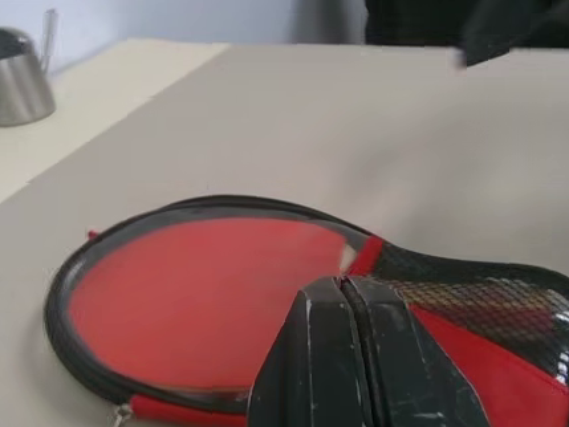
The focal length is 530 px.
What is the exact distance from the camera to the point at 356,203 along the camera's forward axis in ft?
1.22

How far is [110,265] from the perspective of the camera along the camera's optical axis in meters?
0.31

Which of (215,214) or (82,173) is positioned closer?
(215,214)

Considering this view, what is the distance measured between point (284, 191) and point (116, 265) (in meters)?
0.14

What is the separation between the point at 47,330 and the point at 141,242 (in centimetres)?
8.2

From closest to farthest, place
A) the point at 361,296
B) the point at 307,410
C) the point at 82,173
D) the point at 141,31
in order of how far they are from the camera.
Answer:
the point at 307,410
the point at 361,296
the point at 82,173
the point at 141,31

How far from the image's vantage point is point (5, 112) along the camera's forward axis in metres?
0.57

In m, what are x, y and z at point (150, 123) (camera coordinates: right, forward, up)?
(-0.136, 0.541, 0.090)

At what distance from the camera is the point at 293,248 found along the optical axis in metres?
0.32

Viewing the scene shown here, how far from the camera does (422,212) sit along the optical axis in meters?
0.35

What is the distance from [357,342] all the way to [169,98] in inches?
22.13

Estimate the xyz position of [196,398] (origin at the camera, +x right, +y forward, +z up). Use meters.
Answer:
(-0.038, 0.221, -0.080)

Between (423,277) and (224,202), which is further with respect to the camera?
(224,202)

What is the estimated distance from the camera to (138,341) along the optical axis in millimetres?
255

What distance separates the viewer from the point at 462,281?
0.26 metres

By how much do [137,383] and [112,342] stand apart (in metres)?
0.03

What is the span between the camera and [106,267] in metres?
0.31

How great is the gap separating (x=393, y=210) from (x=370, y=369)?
30.3cm

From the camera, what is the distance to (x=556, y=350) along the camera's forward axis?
0.22m

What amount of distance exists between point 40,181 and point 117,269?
0.20 m

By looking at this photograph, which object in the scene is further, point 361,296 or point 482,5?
point 482,5

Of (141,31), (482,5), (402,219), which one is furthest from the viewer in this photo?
(141,31)

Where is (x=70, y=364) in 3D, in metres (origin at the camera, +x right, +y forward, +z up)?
(-0.103, 0.250, -0.073)
